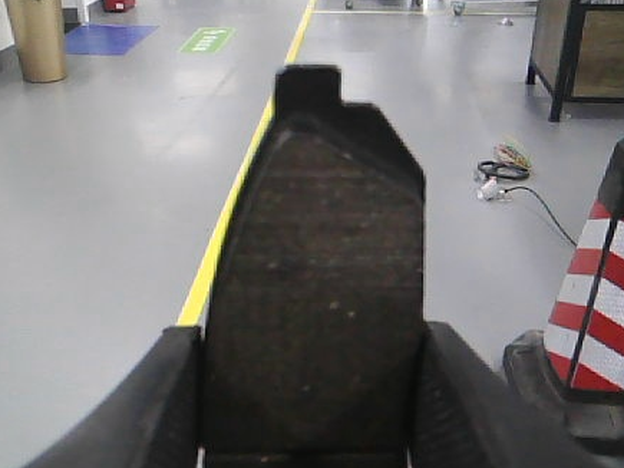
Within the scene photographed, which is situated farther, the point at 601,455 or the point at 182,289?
the point at 182,289

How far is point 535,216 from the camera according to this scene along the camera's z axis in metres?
2.480

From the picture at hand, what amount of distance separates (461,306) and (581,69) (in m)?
1.768

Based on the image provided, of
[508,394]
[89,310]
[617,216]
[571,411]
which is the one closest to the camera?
[508,394]

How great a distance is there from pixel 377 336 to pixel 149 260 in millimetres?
2165

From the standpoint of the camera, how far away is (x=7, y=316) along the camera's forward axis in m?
1.956

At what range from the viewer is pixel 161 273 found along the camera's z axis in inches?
84.48

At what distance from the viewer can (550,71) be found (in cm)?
341.0

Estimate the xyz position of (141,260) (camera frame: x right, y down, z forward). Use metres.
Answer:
(-0.532, 0.082, 2.215)

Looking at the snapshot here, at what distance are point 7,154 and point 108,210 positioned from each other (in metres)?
0.774

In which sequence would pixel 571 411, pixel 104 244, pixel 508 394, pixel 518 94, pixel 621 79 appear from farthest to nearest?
pixel 518 94 > pixel 621 79 > pixel 104 244 > pixel 571 411 > pixel 508 394

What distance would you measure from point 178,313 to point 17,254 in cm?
65.1

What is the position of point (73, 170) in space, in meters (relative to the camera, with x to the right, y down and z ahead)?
(-0.957, -0.258, 2.840)

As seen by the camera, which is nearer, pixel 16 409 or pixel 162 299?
pixel 16 409

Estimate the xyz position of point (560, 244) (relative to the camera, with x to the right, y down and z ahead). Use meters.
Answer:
(0.796, 0.033, 2.297)

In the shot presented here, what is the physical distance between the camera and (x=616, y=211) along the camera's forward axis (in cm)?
141.3

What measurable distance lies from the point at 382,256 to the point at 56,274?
2175mm

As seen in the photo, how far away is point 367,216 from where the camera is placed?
0.115 m

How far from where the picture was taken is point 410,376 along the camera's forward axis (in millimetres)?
140

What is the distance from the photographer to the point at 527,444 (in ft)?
0.272

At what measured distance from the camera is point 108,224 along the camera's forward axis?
242.9 cm

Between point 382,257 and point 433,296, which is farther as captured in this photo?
point 433,296
